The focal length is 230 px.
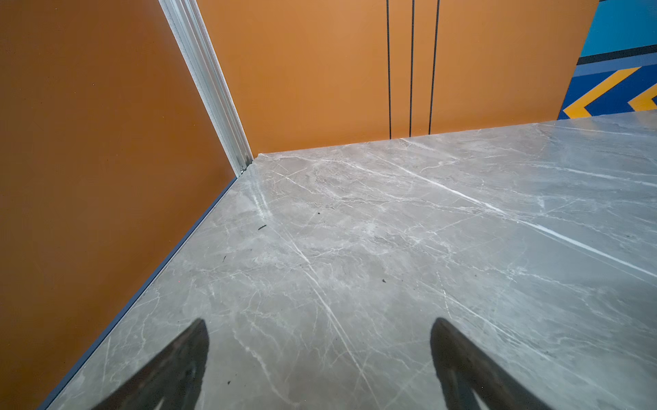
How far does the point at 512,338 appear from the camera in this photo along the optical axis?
6.30 inches

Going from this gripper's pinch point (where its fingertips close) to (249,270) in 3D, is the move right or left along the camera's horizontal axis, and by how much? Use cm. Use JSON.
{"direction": "left", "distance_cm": 7.9}

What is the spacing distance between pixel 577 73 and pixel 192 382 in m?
0.584

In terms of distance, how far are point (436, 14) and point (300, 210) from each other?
1.149ft

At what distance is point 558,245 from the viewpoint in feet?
0.677

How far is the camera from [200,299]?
0.240m

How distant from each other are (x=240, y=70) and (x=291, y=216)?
319 mm

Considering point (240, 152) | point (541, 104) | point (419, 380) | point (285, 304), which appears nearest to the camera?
point (419, 380)

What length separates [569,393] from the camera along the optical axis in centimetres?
13.5

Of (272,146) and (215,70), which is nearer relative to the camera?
(215,70)

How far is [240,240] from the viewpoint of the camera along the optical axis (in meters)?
0.302

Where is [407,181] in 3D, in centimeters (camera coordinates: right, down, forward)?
(12.4, -2.6, 32.8)

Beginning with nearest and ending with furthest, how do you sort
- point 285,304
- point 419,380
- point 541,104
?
point 419,380
point 285,304
point 541,104

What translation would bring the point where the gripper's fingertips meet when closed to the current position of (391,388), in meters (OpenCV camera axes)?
(0.048, 0.065, 0.059)

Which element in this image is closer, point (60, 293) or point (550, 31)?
point (60, 293)

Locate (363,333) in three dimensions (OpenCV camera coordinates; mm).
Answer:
(34, 99, 183)

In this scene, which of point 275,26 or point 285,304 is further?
point 275,26

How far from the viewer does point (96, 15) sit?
29.1cm

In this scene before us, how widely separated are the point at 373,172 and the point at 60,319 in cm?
41.7

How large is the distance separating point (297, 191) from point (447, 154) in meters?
0.240

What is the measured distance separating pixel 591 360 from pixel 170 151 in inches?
20.34

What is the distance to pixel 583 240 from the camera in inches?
8.09

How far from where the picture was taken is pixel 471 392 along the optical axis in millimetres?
77

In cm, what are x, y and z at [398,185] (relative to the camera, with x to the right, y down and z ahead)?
(11.1, -2.1, 32.6)

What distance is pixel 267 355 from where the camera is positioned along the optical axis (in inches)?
7.27

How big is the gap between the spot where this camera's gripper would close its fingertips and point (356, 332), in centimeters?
10.6

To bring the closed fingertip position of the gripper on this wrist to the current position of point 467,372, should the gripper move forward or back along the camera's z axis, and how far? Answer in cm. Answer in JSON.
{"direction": "back", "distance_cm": 2.2}
